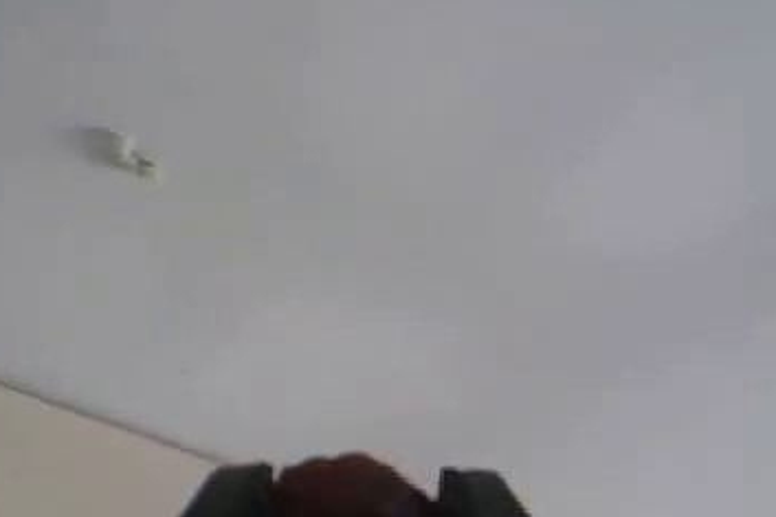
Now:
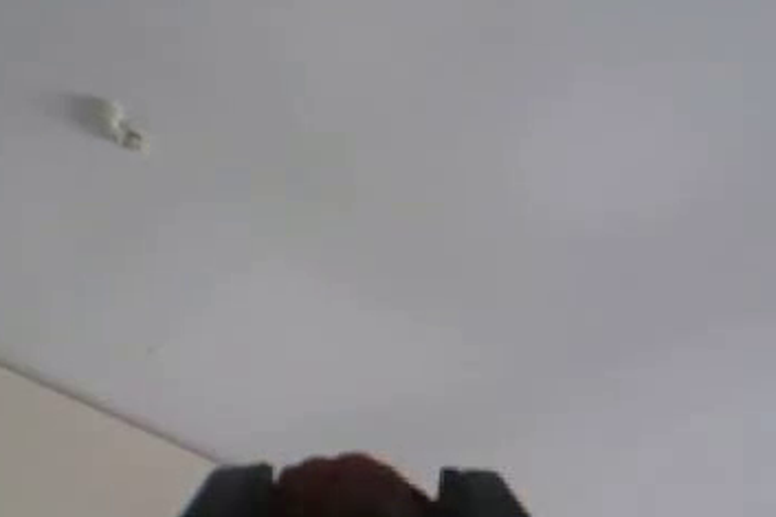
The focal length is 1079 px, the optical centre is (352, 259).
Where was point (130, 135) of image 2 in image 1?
[143, 163]
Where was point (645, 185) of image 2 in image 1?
[659, 172]
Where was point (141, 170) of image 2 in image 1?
[154, 196]
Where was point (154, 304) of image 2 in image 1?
[180, 327]
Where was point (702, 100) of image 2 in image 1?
[708, 81]
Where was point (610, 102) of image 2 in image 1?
[614, 91]
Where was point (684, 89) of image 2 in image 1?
[689, 72]
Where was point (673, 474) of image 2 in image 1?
[718, 459]
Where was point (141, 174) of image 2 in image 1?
[154, 201]
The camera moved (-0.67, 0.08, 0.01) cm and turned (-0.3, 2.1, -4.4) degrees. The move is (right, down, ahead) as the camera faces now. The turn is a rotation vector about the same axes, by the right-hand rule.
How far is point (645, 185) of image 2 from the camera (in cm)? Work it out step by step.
Match in image 1: (659, 172)
Lens distortion: small
Corrected for the turn = (659, 172) rotated by (0.3, -2.1, 4.4) degrees = (623, 189)
Parallax in x = 623 - 645 = -22 px
Pixels from centre = 623 - 352 = 271 px
Depth = (focal length × move right - pixels from centre × move ahead) / parallax = (1079 × (-0.67) - 271 × 0.01) / (-22) = (-722.93 - 2.71) / (-22) = -725.64 / (-22) = 33.0 cm
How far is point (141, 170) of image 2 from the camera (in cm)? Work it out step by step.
Match in image 1: (154, 196)
Lens distortion: small
Corrected for the turn = (154, 196) rotated by (0.3, -2.1, 4.4) degrees = (118, 173)
Parallax in x = 118 - 141 = -23 px
Pixels from centre = 118 - 352 = -234 px
Depth = (focal length × move right - pixels from centre × move ahead) / parallax = (1079 × (-0.67) - (-234) × 0.01) / (-23) = (-722.93 - (-2.34)) / (-23) = -720.59 / (-23) = 31.3 cm
